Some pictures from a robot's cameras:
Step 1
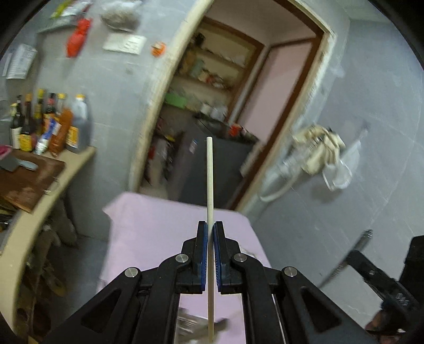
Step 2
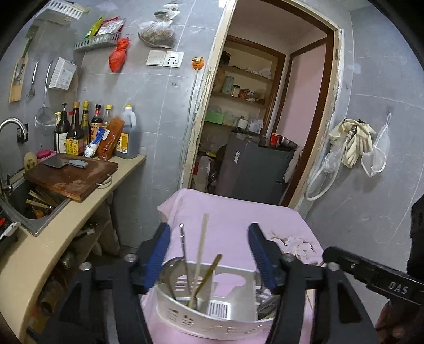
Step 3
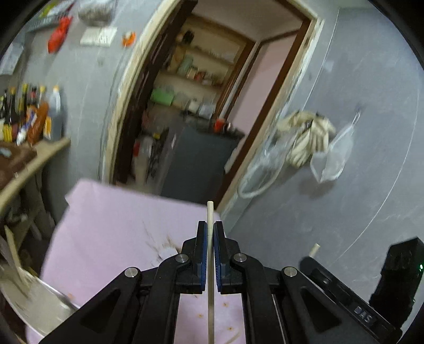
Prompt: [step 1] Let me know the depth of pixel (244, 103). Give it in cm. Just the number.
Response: 171.5

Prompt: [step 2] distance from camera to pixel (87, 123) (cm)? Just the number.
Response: 60.3

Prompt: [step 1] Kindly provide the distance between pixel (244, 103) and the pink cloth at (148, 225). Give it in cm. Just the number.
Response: 175.9

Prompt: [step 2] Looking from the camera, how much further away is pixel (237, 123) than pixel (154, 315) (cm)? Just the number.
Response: 169.0

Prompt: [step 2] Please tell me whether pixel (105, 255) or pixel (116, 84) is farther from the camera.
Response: pixel (105, 255)

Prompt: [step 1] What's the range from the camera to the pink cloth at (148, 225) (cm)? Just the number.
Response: 44.2

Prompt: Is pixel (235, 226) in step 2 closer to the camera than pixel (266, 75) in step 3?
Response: Yep.

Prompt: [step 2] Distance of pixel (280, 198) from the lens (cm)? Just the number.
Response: 135.7

